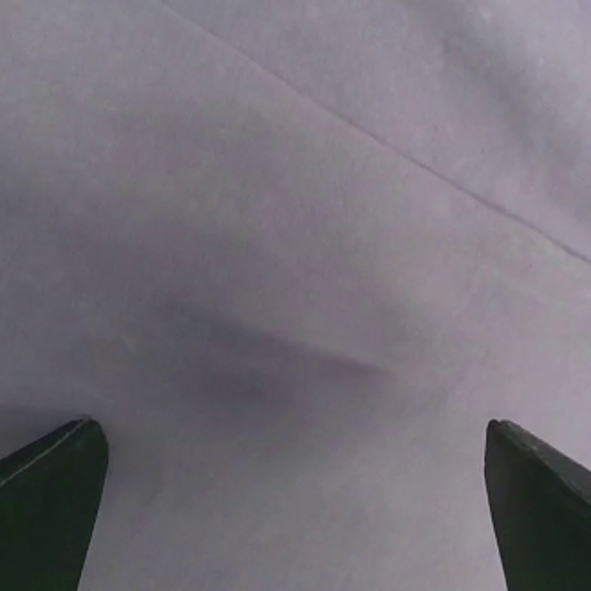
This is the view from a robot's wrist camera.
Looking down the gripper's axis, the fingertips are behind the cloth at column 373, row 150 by 5.4 cm.
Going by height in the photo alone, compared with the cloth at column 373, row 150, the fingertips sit lower.
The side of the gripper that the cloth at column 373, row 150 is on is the right.
